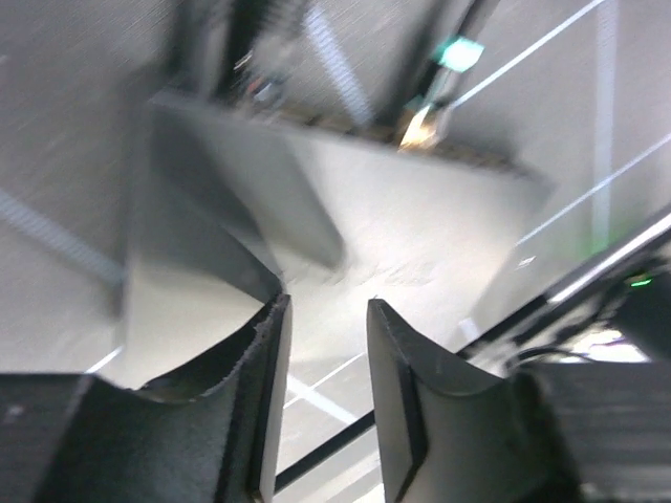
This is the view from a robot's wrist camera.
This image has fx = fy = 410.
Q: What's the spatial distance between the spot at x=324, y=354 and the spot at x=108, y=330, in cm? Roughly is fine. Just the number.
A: 9
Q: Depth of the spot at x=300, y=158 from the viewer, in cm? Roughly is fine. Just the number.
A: 12
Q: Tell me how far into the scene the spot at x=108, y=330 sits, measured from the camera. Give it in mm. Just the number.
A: 161
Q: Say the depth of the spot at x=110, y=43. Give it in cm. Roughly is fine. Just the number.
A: 11
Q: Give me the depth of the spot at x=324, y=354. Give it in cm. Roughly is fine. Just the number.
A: 19
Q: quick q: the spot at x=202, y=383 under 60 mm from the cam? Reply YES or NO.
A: NO
